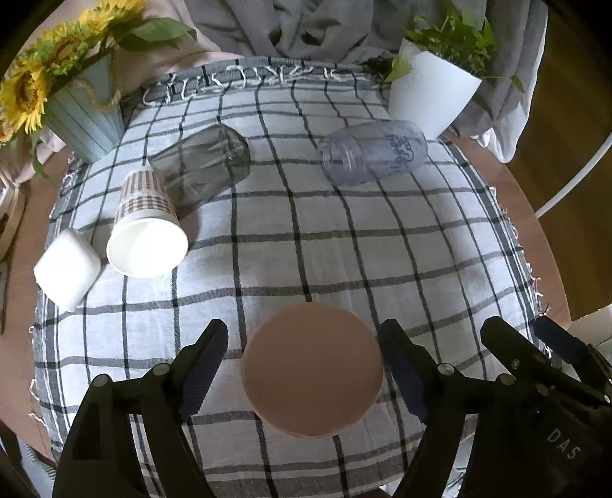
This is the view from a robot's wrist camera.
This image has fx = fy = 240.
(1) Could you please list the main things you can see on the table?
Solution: I can see a checked cloth, a round pink object, a paper cup, a clear glass, a clear jar, a small white object, sunflowers in a bluish pot and a green plant in a white pot.
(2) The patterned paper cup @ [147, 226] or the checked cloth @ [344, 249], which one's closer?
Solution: the patterned paper cup
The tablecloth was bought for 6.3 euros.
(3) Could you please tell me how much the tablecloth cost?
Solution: The tablecloth cost 6.3 euros.
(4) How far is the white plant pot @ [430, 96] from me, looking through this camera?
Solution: about 24.6 centimetres
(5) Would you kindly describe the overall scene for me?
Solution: A black gripper reaches over a table covered with a white and dark checked cloth, with a round pink object between its jaws. A paper cup, clear glassware and a small white object lie further back. Sunflowers and a green plant in pots stand near the far edge, in front of grey fabric.
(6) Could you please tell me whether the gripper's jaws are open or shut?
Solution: They are open.
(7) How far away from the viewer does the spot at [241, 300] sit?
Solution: about 19.3 centimetres
